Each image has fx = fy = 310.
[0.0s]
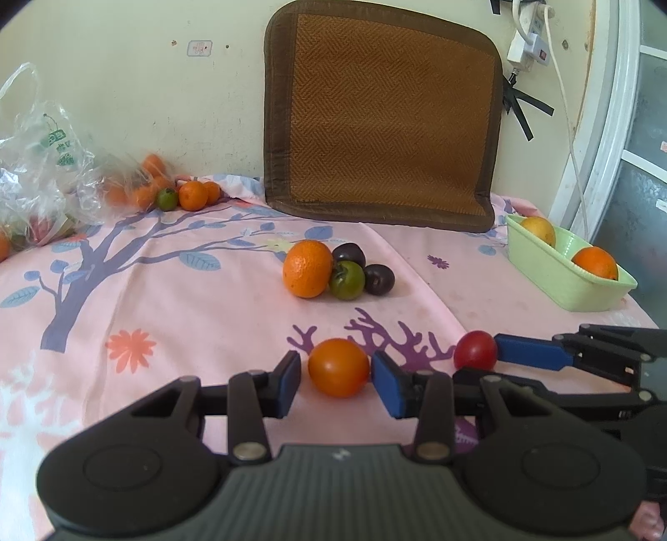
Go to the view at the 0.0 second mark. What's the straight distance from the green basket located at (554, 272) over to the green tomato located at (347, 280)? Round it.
0.24 m
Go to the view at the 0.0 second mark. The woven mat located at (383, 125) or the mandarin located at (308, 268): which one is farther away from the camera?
the woven mat
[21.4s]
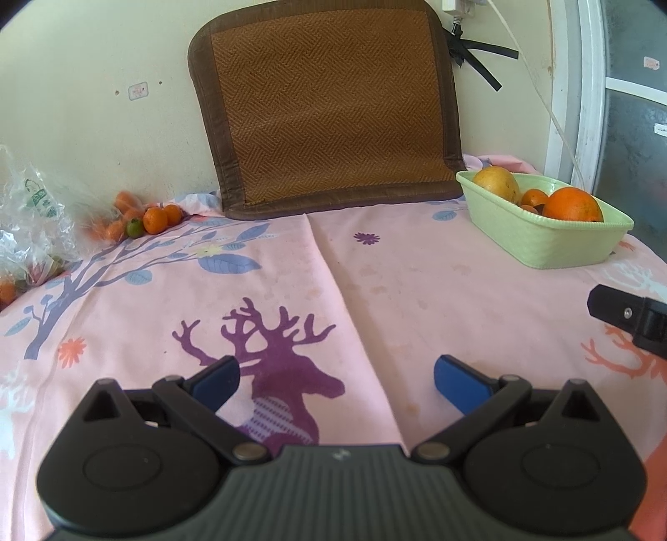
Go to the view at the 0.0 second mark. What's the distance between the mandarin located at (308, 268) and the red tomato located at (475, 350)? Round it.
0.12 m
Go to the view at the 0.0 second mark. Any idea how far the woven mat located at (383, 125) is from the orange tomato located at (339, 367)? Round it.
0.39 m
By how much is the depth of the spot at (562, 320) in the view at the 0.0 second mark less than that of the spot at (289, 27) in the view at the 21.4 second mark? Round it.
0.05 m
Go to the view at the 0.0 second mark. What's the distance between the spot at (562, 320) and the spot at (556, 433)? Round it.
0.27 m
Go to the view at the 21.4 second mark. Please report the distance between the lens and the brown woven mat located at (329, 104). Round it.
0.39 m
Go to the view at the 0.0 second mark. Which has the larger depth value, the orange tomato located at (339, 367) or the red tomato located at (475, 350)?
the red tomato
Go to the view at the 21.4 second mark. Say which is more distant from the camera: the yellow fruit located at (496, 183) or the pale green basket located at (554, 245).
the yellow fruit
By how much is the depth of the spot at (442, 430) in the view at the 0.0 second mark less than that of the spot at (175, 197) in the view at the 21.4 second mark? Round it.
0.36 m
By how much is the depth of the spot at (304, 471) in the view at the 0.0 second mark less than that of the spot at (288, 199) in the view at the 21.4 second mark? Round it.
0.36 m
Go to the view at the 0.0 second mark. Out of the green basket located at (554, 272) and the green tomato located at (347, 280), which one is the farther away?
the green basket
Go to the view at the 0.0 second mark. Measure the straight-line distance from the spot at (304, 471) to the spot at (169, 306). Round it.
0.18 m
